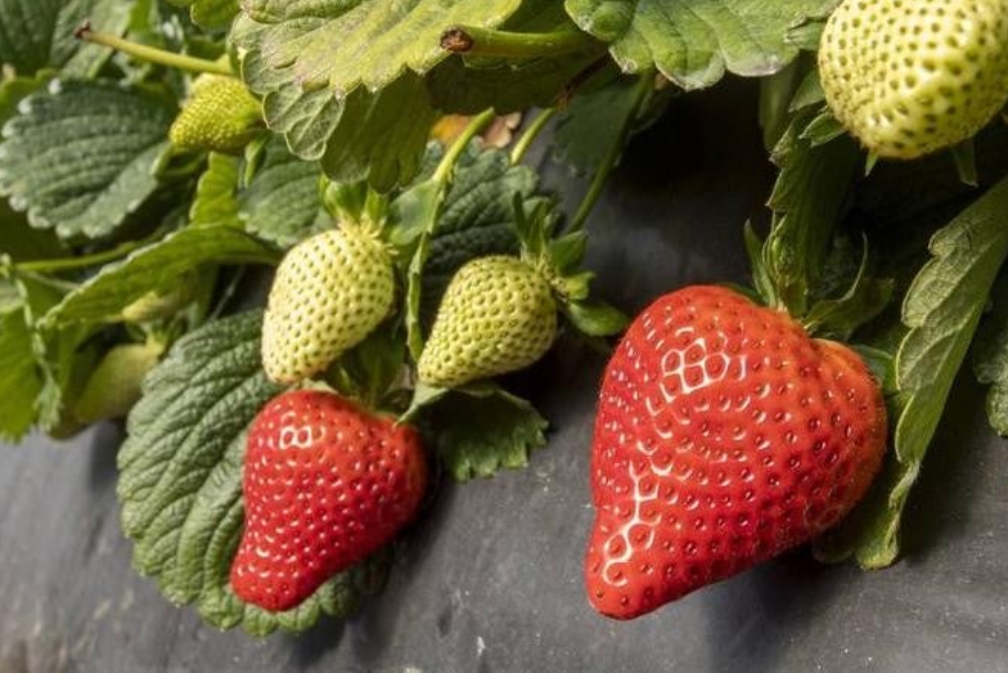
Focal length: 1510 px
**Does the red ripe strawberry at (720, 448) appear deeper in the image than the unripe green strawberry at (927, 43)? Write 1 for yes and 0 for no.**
1

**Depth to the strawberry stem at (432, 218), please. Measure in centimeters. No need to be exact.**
Approximately 30 centimeters.

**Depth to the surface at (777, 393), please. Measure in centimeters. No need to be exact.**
Approximately 21 centimeters.

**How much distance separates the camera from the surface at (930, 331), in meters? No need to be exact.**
Approximately 0.20 meters.

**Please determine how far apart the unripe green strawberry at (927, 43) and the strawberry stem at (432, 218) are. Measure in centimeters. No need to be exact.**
Approximately 13 centimeters.

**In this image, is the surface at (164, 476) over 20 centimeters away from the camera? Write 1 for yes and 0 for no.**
1

